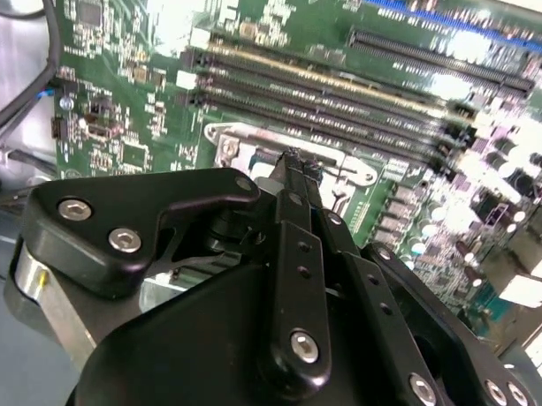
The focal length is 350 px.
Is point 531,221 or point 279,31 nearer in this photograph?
point 279,31

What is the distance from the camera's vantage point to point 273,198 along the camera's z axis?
122 mm

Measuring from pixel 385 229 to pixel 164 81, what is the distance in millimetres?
155

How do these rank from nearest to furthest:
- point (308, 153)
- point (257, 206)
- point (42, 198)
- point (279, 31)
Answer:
1. point (42, 198)
2. point (257, 206)
3. point (279, 31)
4. point (308, 153)

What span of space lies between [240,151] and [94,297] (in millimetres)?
139

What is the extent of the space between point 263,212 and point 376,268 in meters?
0.04

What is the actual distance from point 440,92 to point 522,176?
67mm

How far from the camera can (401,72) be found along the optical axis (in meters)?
0.17

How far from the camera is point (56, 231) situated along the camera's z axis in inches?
2.58

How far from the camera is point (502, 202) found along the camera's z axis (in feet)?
0.64

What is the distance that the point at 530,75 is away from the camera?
170 mm

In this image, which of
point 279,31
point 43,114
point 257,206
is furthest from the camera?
point 43,114

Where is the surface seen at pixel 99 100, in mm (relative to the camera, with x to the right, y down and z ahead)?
(-99, -59, 199)

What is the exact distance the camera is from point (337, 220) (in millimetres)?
128

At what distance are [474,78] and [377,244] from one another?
0.336 feet

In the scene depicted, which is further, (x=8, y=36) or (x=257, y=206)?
(x=8, y=36)

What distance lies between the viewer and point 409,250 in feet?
0.74

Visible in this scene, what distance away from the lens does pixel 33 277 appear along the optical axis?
2.83 inches

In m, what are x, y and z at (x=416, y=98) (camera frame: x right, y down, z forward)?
(0.075, -0.054, 0.180)

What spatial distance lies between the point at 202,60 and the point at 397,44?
0.09m

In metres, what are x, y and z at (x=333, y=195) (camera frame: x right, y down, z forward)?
(0.037, -0.004, 0.208)

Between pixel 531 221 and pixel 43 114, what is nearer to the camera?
pixel 531 221

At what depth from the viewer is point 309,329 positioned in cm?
6.6
